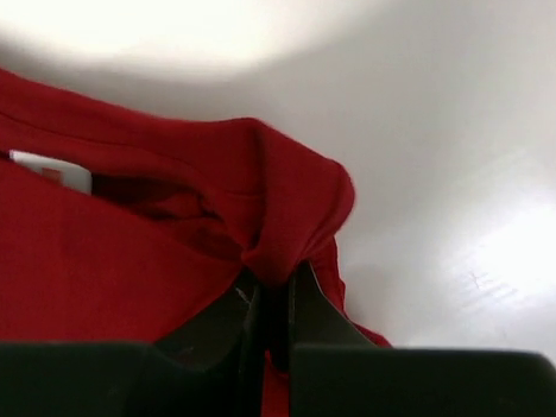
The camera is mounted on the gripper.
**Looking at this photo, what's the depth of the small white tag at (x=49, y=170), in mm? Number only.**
152

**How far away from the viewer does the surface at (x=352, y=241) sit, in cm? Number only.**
16.4

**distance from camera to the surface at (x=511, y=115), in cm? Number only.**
15.4

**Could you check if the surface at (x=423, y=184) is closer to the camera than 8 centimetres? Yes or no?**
no

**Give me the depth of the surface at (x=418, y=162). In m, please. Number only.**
0.158

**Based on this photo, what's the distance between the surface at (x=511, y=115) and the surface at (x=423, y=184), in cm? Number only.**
3.8

